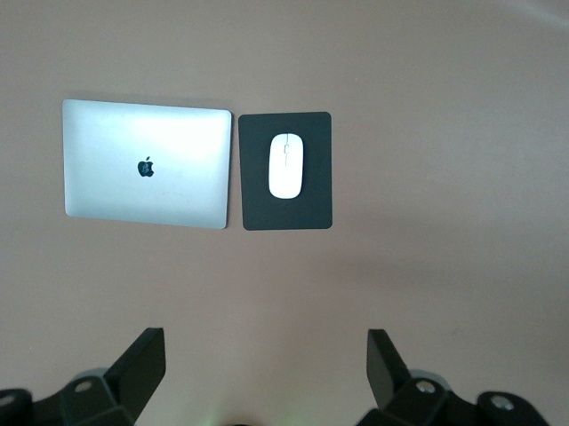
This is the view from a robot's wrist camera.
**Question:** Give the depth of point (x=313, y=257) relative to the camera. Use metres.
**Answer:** 0.647 m.

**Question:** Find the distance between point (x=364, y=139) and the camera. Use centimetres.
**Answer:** Roughly 61.0 cm.

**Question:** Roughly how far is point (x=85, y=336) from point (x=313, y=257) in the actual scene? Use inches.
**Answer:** I get 19.1 in.

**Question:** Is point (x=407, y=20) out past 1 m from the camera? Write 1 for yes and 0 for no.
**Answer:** 0

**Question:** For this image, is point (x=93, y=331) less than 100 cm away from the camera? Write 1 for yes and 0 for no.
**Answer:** 1

